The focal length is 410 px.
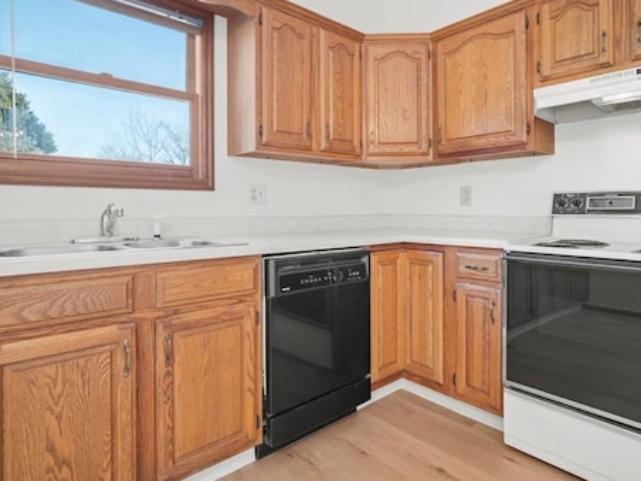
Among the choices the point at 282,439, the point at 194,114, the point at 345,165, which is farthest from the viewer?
the point at 345,165

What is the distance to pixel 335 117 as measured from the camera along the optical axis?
257 centimetres

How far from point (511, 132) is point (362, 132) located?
0.93 m

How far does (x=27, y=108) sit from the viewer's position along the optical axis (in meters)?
1.85

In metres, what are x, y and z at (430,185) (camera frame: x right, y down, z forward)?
(0.82, -0.41, 3.00)

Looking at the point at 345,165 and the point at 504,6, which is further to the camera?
the point at 345,165

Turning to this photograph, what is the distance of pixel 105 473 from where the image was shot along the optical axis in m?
1.51

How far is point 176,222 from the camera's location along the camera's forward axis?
221 cm

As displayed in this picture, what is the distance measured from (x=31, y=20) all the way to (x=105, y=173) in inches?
28.1

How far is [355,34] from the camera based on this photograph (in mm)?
2618

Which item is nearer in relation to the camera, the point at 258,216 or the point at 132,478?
the point at 132,478

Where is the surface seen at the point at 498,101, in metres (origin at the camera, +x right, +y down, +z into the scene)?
(1.02, -0.80, 2.27)

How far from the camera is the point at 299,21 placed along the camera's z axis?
2.37 m

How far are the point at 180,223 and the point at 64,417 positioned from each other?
105 cm

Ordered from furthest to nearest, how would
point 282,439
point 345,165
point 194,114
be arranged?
point 345,165 → point 194,114 → point 282,439

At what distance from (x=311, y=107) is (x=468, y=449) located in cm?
200

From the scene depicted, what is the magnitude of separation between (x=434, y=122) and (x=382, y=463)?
197 cm

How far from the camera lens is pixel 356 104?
8.76 ft

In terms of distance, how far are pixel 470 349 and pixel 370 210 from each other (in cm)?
135

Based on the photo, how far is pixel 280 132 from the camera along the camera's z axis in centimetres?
232

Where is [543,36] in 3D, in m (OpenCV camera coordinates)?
(1.19, -1.08, 2.07)

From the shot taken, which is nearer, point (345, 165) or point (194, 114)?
point (194, 114)

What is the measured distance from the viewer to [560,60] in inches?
79.0
